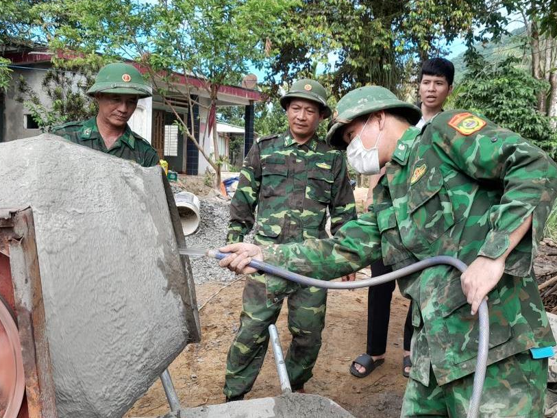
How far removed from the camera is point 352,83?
13929mm

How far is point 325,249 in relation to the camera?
2.17m

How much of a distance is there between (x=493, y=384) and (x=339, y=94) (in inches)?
518

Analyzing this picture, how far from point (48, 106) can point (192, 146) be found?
18.7 ft

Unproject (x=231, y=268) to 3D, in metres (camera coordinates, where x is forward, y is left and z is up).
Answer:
(2.13, 0.17, -0.22)

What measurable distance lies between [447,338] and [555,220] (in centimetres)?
986

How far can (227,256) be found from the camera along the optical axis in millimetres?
2134

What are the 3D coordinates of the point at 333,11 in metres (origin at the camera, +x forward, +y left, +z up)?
(13.18, -1.27, 4.52)

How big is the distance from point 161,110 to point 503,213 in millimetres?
15808

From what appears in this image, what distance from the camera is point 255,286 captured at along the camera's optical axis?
327 centimetres

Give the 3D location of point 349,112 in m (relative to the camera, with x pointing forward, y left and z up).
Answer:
(2.02, -0.25, 0.34)

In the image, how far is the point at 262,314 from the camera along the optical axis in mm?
3211

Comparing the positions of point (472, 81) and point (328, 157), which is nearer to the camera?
point (328, 157)

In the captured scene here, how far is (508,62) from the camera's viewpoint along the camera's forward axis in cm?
1330

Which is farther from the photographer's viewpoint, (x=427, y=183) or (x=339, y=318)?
(x=339, y=318)

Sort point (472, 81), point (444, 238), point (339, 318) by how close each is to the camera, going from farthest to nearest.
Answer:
point (472, 81)
point (339, 318)
point (444, 238)

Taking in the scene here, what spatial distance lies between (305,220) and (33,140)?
1.92 m

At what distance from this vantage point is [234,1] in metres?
10.4

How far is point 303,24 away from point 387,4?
2.20 metres

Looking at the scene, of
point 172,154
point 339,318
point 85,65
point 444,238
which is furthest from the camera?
point 172,154

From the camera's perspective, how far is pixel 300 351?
3425 mm

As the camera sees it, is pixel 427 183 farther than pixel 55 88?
No

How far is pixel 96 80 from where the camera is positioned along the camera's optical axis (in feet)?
10.7
